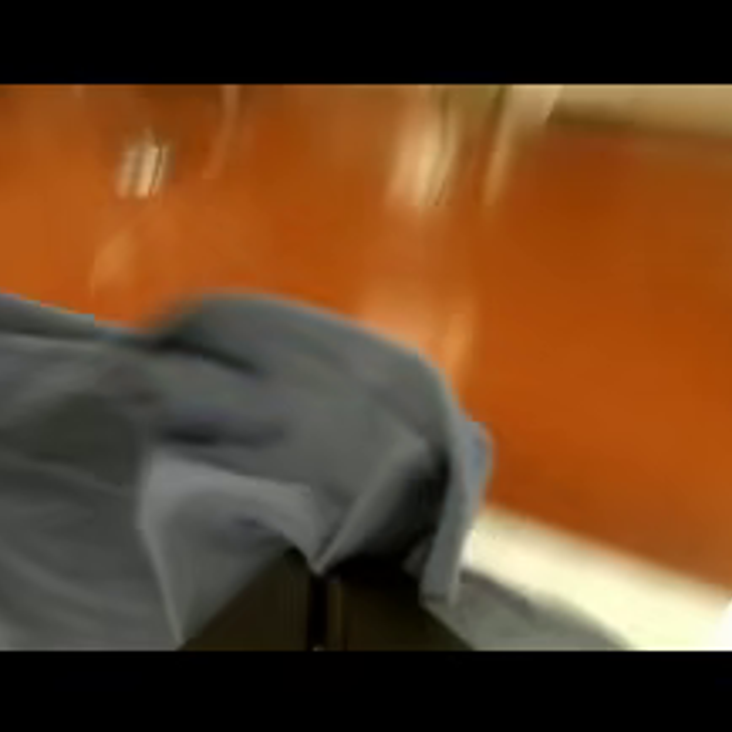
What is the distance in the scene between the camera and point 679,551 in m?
0.753

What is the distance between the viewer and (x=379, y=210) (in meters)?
0.746

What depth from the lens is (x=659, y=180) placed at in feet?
2.402

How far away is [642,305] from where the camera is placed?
741 mm

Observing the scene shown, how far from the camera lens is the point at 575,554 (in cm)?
76.0

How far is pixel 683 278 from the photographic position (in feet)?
2.416

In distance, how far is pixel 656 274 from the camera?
738 mm
